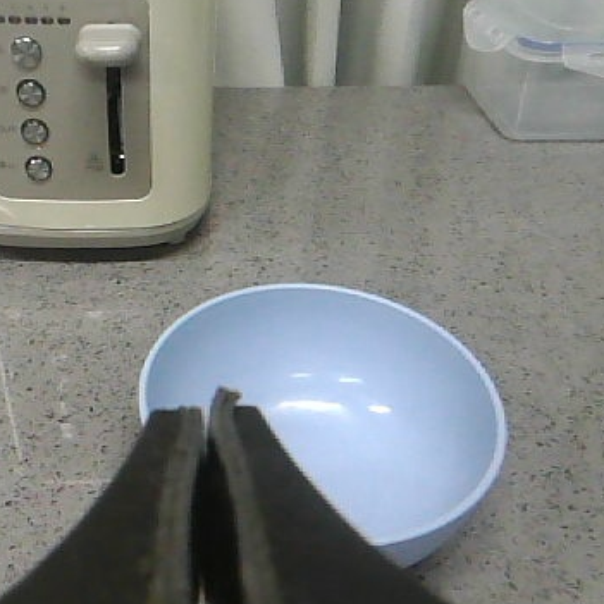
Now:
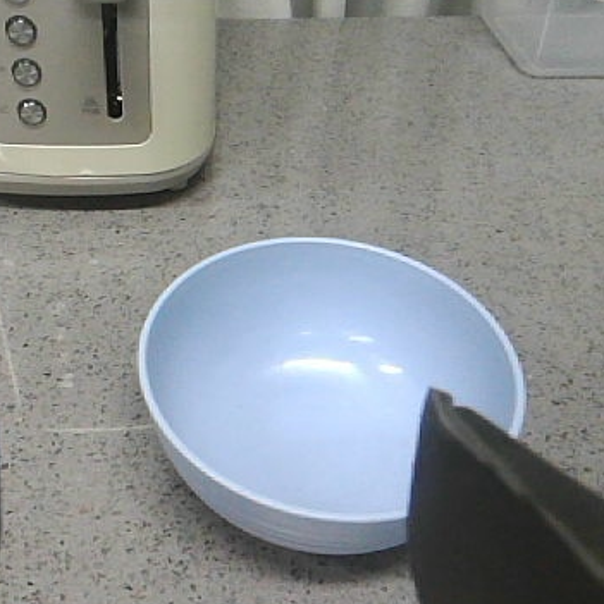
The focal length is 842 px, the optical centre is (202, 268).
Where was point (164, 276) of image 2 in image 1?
[162, 323]
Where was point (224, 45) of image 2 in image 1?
[220, 111]
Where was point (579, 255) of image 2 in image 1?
[560, 306]
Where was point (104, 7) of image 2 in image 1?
[108, 71]
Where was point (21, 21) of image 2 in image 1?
[31, 84]
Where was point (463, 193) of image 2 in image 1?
[449, 248]
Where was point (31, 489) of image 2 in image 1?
[34, 525]
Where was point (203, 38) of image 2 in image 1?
[201, 101]
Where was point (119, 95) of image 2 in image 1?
[122, 153]
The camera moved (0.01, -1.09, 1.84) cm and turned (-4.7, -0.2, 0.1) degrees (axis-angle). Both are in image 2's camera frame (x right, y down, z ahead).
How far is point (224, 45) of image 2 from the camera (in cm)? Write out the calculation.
In image 1: (220, 111)
Lens distortion: small
With the camera's turn undone = (220, 111) rotated by (4.7, 0.2, -0.1) degrees = (223, 38)
Disparity in y = 38 - 45 = -7 px, too small to triangulate
Depth ~ 61.8 cm
